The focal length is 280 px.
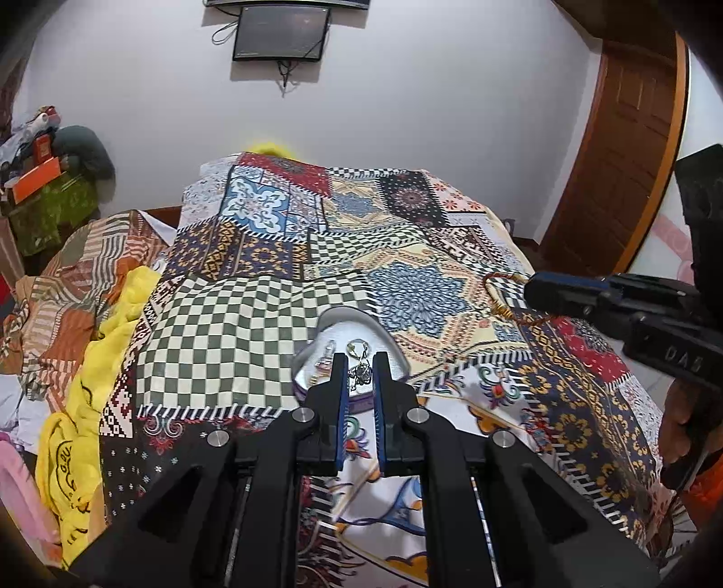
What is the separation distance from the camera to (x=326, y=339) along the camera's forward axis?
9.93 inches

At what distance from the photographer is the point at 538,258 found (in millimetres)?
1917

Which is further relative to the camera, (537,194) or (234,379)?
(537,194)

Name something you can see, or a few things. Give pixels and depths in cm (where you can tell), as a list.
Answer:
- bedspread [406, 280]: 35.6 cm
- small silver earring [359, 372]: 23.1 cm
- wooden door [624, 158]
- screen [279, 34]
- heart-shaped purple jewelry box [344, 330]: 26.2 cm

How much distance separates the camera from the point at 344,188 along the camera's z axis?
70.2 cm

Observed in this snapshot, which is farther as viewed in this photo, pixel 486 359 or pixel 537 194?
pixel 537 194

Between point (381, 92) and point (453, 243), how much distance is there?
1059 mm

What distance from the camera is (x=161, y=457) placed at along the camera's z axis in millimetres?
155

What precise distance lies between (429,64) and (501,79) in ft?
1.563

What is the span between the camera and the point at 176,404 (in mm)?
195

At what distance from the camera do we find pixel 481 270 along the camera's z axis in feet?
1.366

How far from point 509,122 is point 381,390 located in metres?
1.841

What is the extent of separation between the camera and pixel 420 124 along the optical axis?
1249 mm

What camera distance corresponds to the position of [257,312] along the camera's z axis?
285 millimetres

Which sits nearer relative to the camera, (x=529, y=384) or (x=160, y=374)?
(x=160, y=374)

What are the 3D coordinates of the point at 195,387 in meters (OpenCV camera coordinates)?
(-0.152, 0.088, 0.209)

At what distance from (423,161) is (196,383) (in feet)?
4.996

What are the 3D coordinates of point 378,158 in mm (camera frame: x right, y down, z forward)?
(84, -699, 1344)
